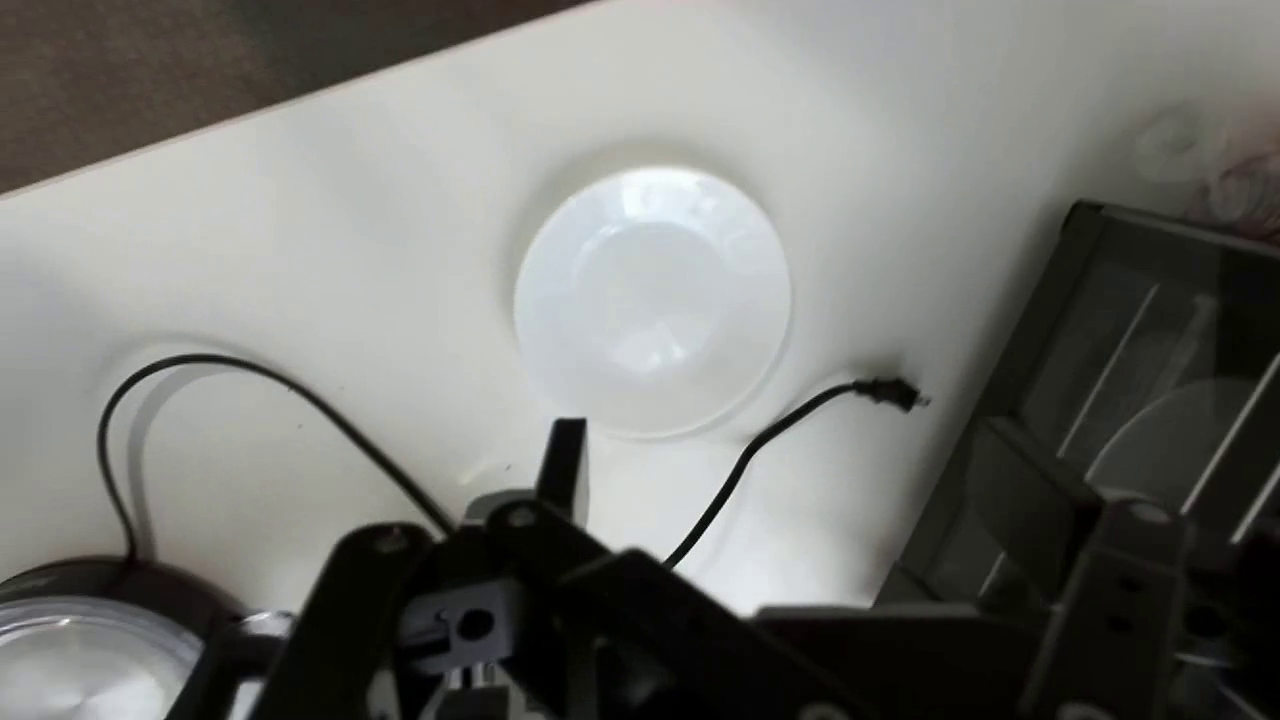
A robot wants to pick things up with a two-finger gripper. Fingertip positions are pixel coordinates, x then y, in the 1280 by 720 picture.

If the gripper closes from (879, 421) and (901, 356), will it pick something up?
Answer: Yes

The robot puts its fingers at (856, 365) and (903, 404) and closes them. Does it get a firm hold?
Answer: No

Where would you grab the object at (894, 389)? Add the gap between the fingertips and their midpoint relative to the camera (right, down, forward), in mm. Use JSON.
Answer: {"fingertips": [[875, 421], [898, 355]], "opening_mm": 51, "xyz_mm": [170, 18, 512]}

